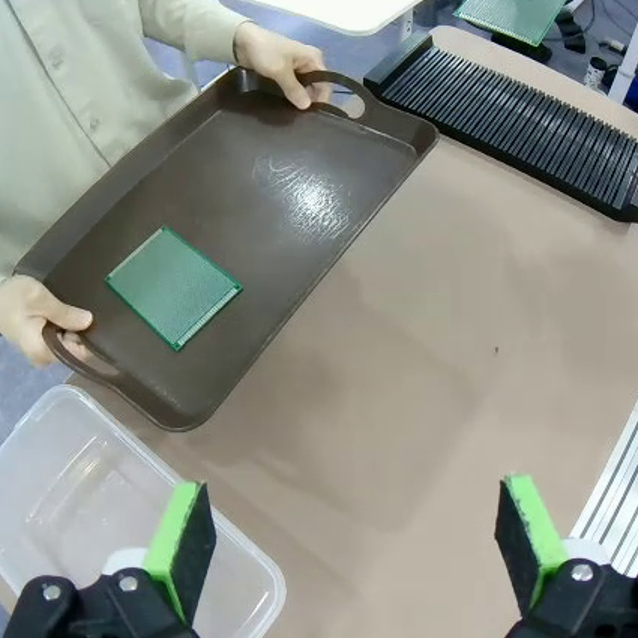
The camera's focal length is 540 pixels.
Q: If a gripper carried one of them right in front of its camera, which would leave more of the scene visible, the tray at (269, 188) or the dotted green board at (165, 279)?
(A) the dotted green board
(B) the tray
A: (A) the dotted green board
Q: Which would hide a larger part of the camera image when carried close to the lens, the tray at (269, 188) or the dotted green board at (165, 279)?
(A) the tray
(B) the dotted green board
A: (A) the tray
